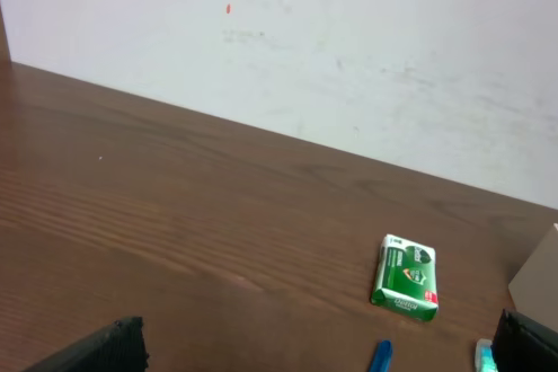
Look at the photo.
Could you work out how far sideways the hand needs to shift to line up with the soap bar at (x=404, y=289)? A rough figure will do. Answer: 8 cm to the right
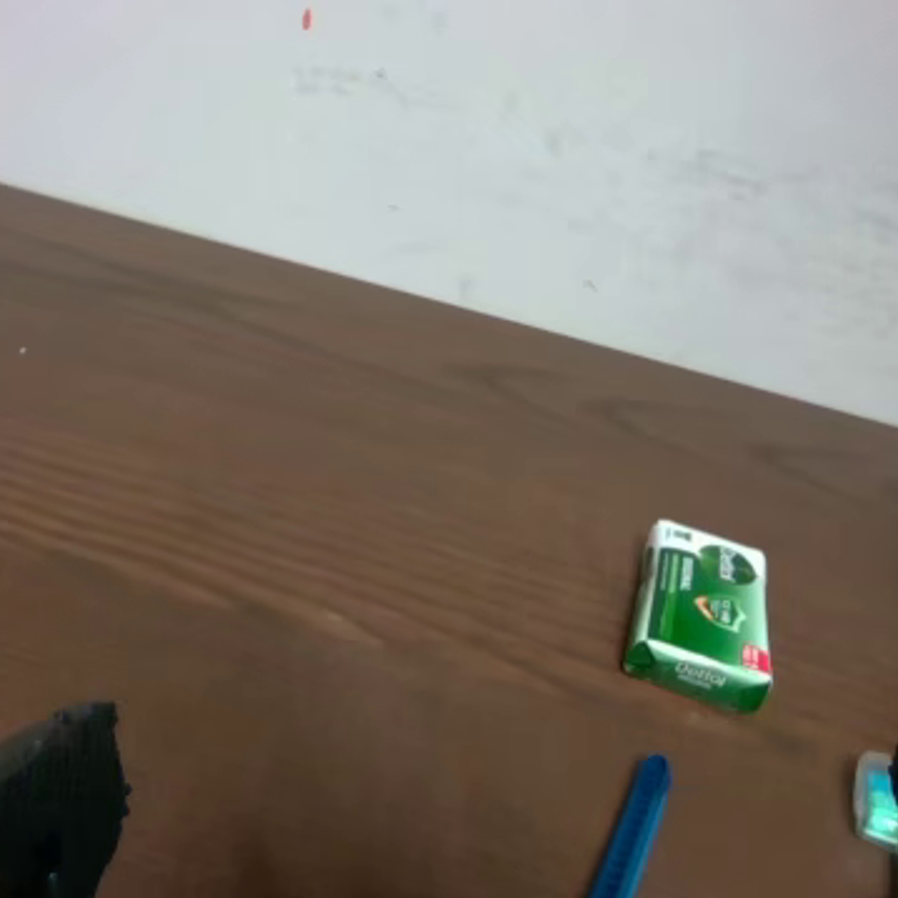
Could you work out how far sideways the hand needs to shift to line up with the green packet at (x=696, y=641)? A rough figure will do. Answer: 8 cm to the right
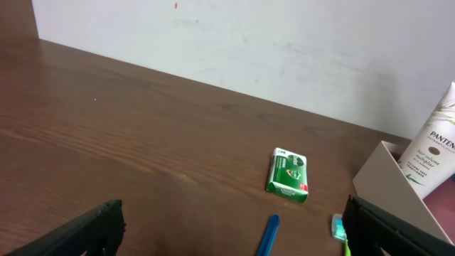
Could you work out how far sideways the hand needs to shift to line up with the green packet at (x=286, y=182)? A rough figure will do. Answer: 8 cm to the right
